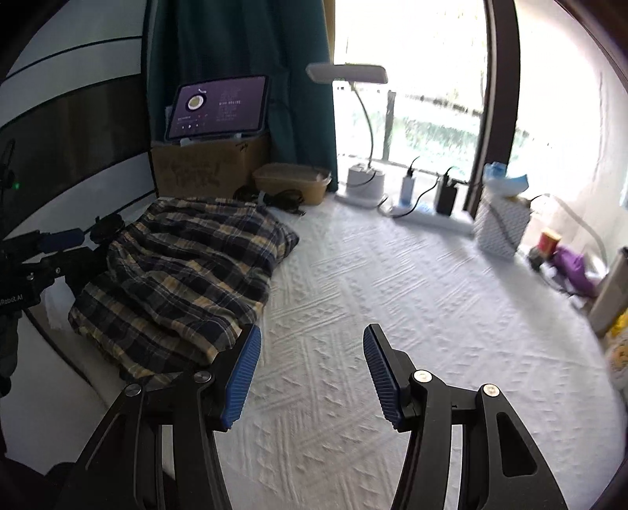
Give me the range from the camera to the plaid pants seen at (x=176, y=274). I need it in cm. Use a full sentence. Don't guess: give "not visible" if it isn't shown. From the lens, the plaid pants seen at (x=176, y=274) is about 23.5 centimetres away.
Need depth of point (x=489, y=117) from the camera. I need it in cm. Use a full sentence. From the lens, point (x=489, y=117) is about 34.6 centimetres away.
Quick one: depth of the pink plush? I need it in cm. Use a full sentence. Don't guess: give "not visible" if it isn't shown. not visible
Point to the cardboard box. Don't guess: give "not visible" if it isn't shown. (x=207, y=168)
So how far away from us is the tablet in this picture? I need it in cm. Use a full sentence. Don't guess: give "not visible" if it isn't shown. The camera sees the tablet at a depth of 44.3 centimetres.
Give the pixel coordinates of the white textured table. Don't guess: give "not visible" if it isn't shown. (x=373, y=314)
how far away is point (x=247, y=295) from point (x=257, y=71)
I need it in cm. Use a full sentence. Point (x=247, y=295) lies at a distance from point (x=257, y=71) of about 54.2 centimetres.
